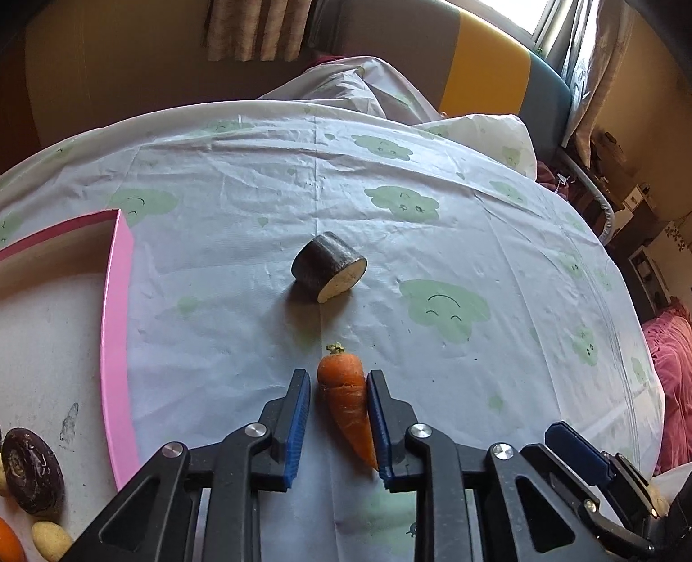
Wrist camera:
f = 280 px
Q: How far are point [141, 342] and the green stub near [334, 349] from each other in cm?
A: about 9.9 centimeters
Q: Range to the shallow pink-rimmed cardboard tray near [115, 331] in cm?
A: about 9.4 centimeters
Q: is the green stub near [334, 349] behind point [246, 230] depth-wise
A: no
